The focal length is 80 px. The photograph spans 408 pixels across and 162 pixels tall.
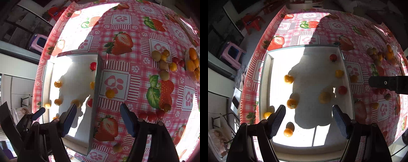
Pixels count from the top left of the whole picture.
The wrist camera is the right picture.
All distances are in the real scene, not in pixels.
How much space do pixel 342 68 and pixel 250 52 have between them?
1522 mm

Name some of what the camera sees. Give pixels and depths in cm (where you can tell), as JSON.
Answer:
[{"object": "white tray", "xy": [264, 81], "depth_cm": 18.6}, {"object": "pink stool", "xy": [232, 54]}]

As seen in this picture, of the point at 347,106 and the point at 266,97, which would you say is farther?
the point at 266,97

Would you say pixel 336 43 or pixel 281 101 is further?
pixel 336 43

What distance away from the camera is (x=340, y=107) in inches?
6.29

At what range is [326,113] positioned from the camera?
160mm

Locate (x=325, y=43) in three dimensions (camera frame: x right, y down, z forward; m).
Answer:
(0.054, -0.121, 0.225)

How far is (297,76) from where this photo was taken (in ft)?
0.641

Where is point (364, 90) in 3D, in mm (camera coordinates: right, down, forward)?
(149, 23, 167)

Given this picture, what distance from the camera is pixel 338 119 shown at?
84 mm

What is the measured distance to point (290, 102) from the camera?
16.0 cm

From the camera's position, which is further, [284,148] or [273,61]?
[273,61]

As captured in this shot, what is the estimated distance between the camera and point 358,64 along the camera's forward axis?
190 mm

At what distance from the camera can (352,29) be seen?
0.243 metres

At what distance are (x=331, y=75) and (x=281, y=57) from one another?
0.156 metres

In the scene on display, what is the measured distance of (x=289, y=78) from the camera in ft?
0.585

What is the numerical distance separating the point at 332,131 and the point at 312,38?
277mm

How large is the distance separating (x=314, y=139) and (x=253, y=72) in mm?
243
